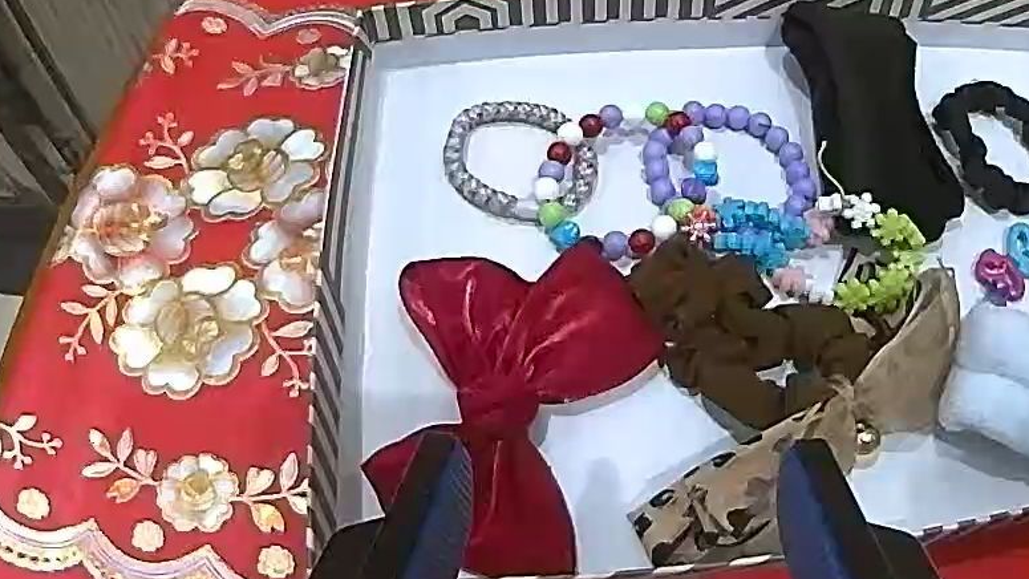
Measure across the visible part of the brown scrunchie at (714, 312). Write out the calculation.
Actual span ≈ 7.3 cm
Edges: (653, 251), (821, 401)
Apparent span = √((821 - 653)² + (401 - 251)²) = 225 px
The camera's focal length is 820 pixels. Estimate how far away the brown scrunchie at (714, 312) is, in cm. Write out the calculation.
Distance from the camera = focal length × actual span / apparent span = 820 × 7.3 / 225 = 26.6 cm
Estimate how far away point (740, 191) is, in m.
0.308
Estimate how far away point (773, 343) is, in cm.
25.6
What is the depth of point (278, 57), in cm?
35.1
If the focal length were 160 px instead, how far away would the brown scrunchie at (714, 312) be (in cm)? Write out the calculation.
Distance from the camera = focal length × actual span / apparent span = 160 × 7.3 / 225 = 5.2 cm
